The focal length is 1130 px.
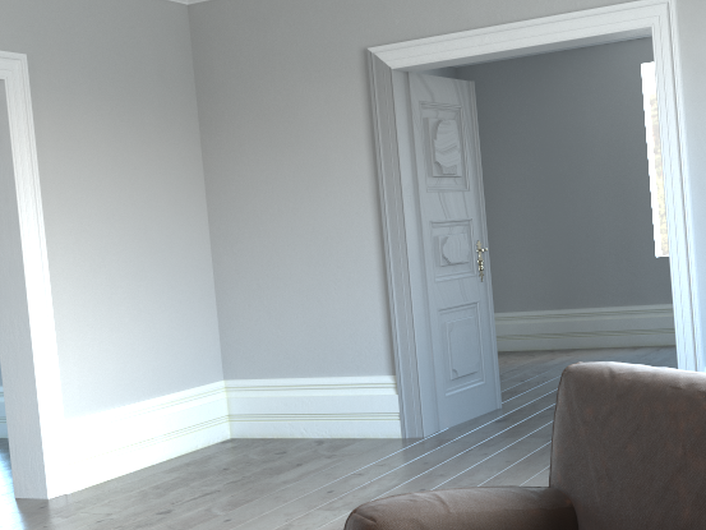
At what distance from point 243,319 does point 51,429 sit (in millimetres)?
1547

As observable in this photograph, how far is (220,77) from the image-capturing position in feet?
22.6

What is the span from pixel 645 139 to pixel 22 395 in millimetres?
6001

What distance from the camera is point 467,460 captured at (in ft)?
18.4

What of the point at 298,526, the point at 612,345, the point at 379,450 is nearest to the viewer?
the point at 298,526

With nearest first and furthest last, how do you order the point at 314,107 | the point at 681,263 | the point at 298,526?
the point at 298,526, the point at 681,263, the point at 314,107

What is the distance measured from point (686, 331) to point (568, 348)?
4506 mm

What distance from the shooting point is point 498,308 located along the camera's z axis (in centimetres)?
1042

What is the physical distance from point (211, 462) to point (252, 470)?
415 mm

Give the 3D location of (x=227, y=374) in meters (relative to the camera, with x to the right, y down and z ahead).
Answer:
(-0.77, 0.68, 7.00)

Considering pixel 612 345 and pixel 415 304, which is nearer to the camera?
pixel 415 304

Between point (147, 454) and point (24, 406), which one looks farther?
point (147, 454)

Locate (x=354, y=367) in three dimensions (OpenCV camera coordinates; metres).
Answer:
(0.01, 0.59, 6.56)

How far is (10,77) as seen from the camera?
18.5 feet

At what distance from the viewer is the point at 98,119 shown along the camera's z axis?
6.20m

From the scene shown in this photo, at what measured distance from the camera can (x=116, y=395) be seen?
243 inches

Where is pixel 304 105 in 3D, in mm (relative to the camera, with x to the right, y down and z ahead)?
(-278, -925, 6610)

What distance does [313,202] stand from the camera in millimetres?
6623

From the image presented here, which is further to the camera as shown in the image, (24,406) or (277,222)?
(277,222)

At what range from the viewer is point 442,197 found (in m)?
6.68

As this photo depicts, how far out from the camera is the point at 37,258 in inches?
225

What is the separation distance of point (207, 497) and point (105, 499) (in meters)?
0.54

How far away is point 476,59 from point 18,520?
3.33 meters
